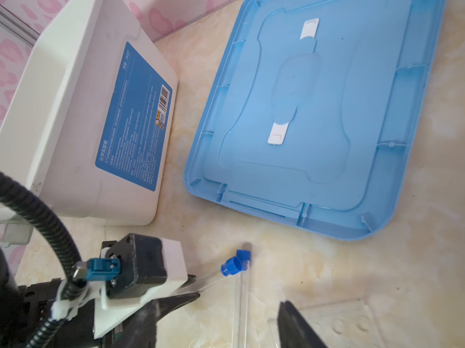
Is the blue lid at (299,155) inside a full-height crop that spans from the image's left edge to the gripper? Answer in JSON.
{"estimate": "no"}
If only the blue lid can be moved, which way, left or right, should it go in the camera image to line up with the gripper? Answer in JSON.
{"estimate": "left"}
